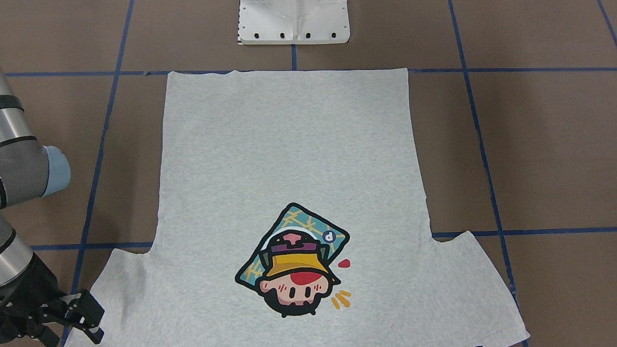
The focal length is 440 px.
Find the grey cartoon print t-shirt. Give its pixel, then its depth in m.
(293, 256), 0.814 m
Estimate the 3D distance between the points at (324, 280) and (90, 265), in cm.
42.8
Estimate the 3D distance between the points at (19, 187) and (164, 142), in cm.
29.7
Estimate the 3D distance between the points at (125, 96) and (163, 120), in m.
0.111
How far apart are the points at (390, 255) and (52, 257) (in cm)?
62.8
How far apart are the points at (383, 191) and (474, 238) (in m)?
0.197
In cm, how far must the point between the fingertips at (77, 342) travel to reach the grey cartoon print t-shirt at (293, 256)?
37.5
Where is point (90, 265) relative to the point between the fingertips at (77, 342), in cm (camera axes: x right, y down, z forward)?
-3.4, -10.2, 10.1
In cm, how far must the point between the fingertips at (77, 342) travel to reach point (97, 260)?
15.6
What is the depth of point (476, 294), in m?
0.805
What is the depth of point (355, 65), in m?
1.016
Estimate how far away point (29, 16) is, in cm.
102.4
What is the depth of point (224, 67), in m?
1.004
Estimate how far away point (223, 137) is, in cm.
91.9
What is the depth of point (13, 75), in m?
0.964
